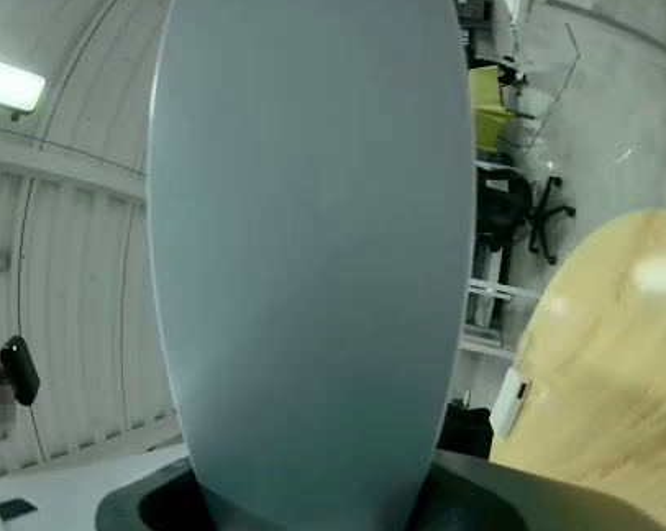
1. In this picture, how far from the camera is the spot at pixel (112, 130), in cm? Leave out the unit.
127
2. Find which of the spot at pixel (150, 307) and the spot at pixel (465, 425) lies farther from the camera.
spot at pixel (150, 307)
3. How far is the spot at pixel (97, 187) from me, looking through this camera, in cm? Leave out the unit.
117
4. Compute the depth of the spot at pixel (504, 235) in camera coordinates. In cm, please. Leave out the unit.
160
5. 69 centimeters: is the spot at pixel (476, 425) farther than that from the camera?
Yes.
